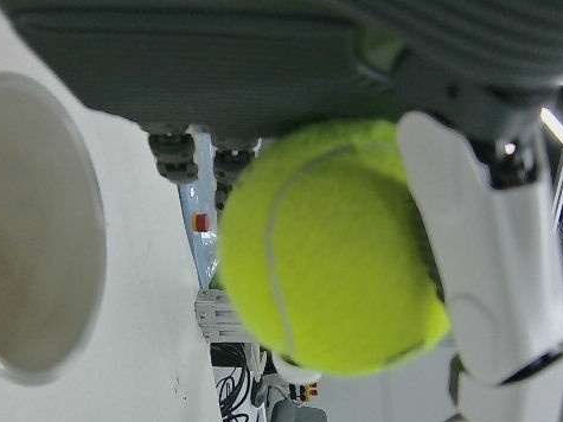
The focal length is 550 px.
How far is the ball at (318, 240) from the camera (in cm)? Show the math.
Real size ~ 4.7 cm
Edge pixels: (288, 135), (357, 375)
Size in pixels = sqrt((357 - 288)**2 + (375 - 135)**2) = 250 px
Depth = focal length * real size / size in pixels = 550 * 4.7 / 250 = 10.3 cm
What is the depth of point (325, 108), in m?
0.091
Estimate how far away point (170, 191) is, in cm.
58.4
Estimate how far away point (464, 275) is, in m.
0.082
